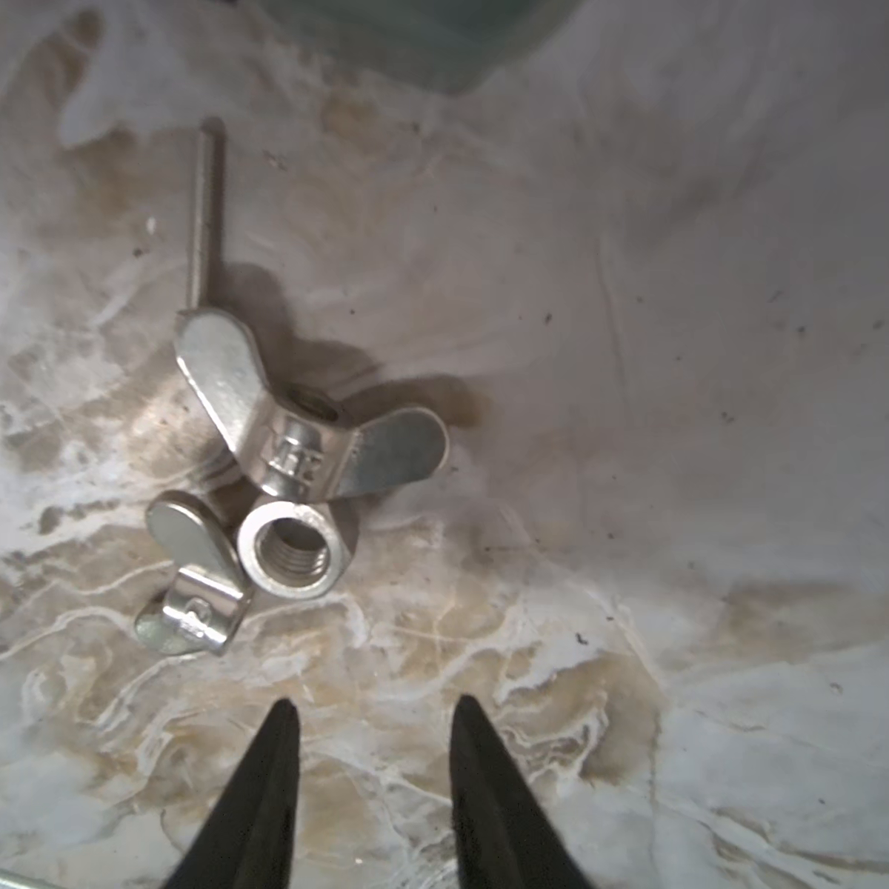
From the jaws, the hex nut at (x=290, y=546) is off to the left as seen in the photo.
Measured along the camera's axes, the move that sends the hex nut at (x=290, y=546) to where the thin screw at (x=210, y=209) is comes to 0.4 inches to the left, 2.5 inches up and 1.0 inches back.
